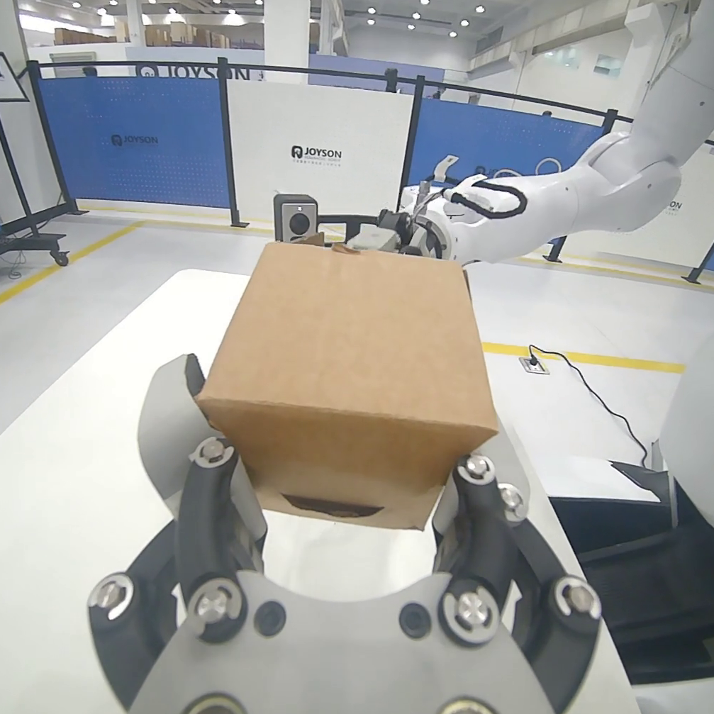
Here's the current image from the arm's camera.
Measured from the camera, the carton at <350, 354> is 9.1 centimetres away.
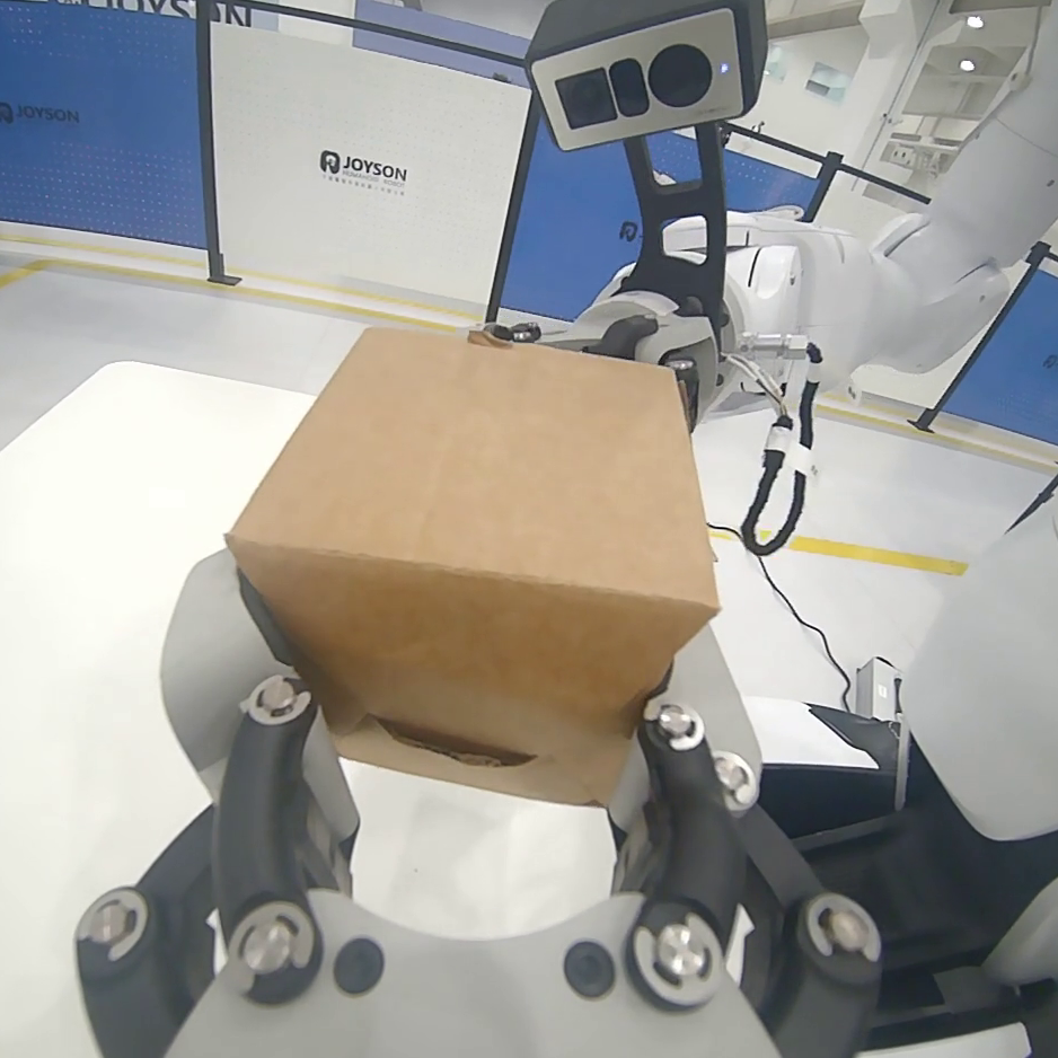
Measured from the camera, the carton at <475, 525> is 8.7 centimetres away.
